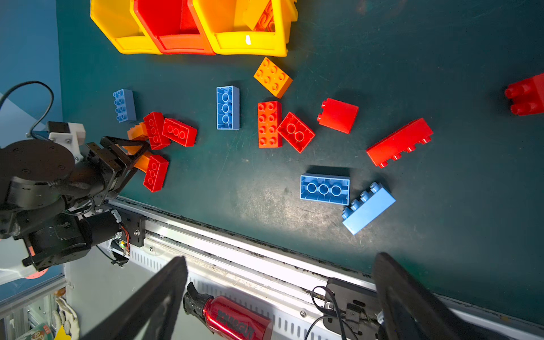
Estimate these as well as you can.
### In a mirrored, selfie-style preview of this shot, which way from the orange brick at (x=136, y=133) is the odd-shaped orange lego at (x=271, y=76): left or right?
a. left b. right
a. left

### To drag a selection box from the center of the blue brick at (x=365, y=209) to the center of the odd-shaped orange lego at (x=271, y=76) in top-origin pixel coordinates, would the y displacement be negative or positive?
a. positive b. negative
b. negative

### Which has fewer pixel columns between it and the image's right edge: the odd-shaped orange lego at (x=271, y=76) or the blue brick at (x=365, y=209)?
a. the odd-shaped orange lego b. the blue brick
b. the blue brick

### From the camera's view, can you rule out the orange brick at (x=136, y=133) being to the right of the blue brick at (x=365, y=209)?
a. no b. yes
b. yes

